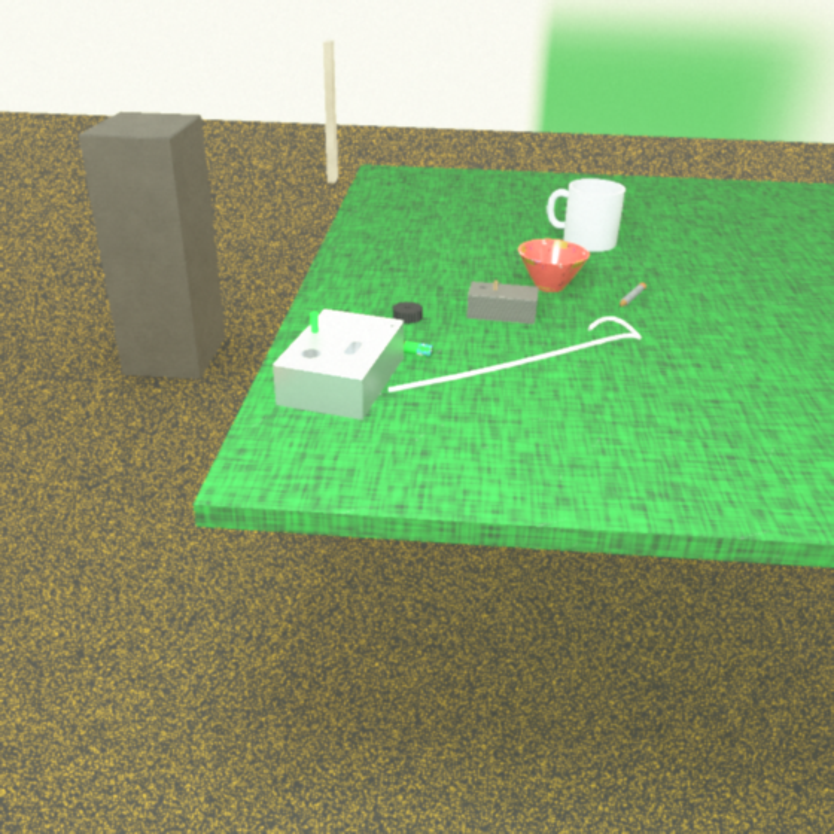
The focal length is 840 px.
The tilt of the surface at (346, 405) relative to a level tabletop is 90°.
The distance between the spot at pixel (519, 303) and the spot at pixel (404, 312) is 15cm.
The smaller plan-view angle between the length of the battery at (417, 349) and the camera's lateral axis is 19°.
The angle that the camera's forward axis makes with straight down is 59°.
